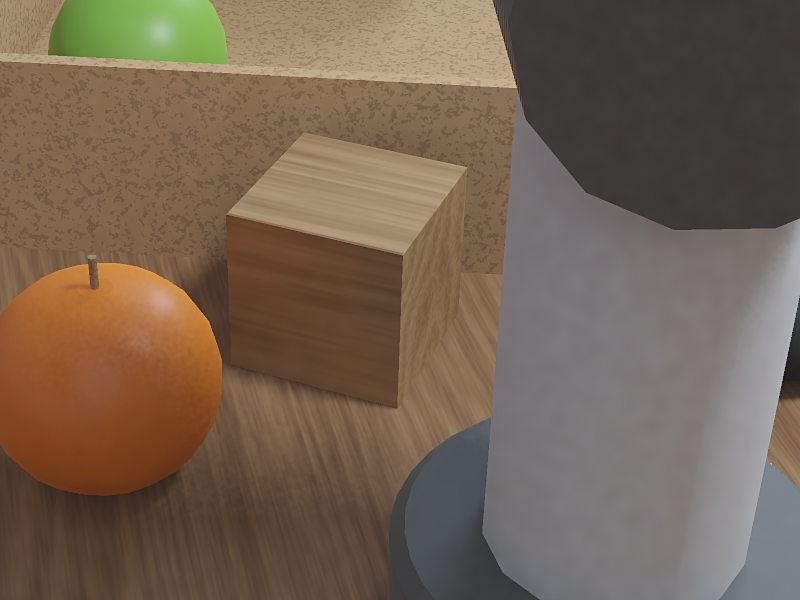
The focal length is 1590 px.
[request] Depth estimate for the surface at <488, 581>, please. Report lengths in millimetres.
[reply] 396 mm.
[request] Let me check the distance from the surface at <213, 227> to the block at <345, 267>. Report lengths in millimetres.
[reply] 101 mm.
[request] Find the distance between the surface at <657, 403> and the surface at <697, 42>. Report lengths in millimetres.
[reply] 94 mm.
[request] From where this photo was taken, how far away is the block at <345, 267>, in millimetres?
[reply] 487 mm.
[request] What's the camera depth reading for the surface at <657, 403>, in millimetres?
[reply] 348 mm.
